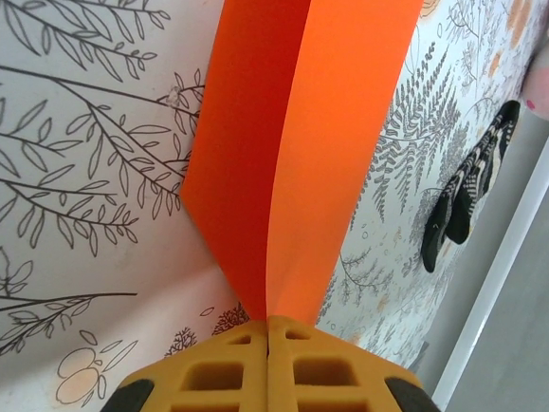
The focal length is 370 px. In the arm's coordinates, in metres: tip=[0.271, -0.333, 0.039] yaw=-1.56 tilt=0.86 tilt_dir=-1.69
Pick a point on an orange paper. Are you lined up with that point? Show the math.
Orange paper: pixel (271, 125)
Going straight down, the gripper lands at: (193, 284)
Offset right in the picture ≈ 0.008 m
Offset up in the picture ≈ 0.052 m
Picture right, in the arm's axes = (cos(yaw), sin(yaw)) = (cos(-1.56), sin(-1.56)) = (0.011, -1.000)
Picture up, in the arm's axes = (-sin(yaw), cos(yaw)) = (1.000, 0.011)
Move = offset right × picture right + offset up × picture up = 0.008 × (0.011, -1.000) + 0.052 × (1.000, 0.011) = (0.052, -0.007) m
Target = tip + move = (0.271, -0.333) + (0.052, -0.007) = (0.323, -0.340) m
Length of the move = √(0.052² + (-0.007)²) = 0.052 m
Lined up (within 0.02 m)? 0.052 ≥ 0.02, so no
